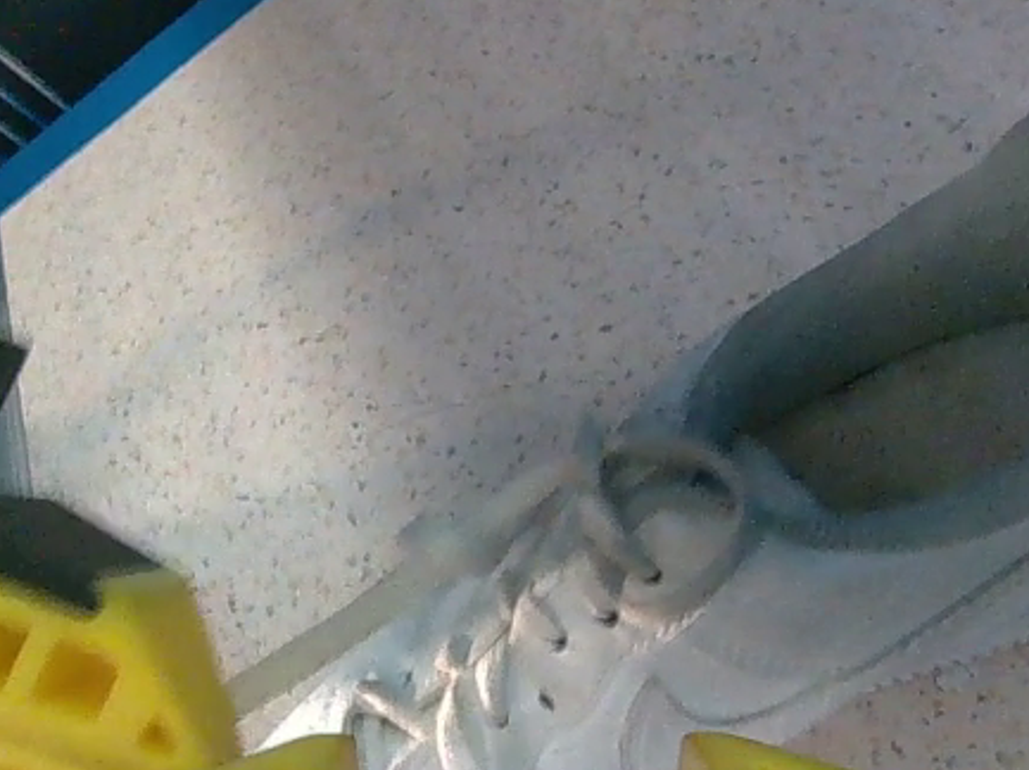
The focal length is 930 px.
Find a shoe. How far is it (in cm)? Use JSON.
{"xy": [942, 447], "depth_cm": 24.3}
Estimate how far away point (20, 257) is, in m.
0.502
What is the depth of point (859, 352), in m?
0.203
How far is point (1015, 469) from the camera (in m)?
0.157
